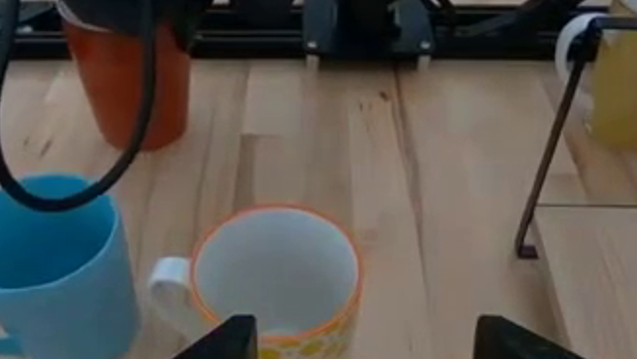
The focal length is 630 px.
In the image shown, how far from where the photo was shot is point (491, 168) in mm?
522

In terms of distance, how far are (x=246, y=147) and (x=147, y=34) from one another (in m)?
0.197

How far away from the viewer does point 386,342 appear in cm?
39.7

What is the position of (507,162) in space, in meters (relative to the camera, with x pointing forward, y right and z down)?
(0.526, 0.157, -0.013)

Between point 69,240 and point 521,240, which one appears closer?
point 69,240

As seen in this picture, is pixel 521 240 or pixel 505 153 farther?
pixel 505 153

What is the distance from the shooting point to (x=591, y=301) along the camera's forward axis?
36.7cm

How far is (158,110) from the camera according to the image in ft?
1.690

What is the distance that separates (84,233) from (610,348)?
31.3cm

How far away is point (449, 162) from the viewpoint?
52.6 cm

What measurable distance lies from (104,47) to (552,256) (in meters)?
0.338

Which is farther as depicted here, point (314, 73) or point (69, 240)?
point (314, 73)

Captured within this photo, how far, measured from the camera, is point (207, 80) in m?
0.613

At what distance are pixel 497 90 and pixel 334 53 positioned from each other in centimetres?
15.8

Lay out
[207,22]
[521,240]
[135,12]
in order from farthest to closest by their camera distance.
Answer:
[207,22] > [521,240] > [135,12]

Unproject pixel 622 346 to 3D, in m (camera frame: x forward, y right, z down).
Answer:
(0.345, 0.171, 0.093)

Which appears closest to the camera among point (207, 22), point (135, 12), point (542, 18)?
point (135, 12)

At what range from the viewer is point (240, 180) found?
510 mm

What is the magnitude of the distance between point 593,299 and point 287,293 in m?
0.184

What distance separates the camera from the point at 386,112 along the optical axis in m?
0.576

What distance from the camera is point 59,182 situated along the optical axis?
368mm

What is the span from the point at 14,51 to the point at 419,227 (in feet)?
1.446

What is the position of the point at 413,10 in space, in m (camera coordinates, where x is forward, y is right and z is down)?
(0.655, 0.096, -0.169)
